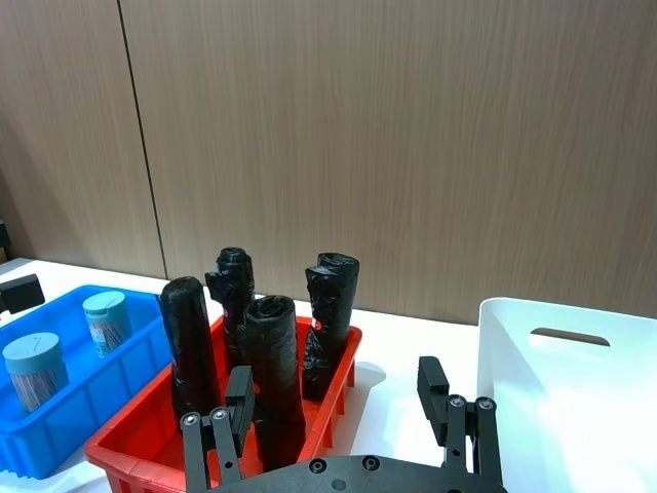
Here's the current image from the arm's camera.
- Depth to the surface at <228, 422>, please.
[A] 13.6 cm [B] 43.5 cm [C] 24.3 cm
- [A] 13.6 cm
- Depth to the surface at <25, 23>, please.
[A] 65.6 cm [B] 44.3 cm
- [A] 65.6 cm
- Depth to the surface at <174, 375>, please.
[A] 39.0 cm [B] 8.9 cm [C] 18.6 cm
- [A] 39.0 cm
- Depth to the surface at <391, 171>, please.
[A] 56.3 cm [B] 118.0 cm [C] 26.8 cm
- [A] 56.3 cm
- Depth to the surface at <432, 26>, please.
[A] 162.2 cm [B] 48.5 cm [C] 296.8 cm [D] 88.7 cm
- [B] 48.5 cm
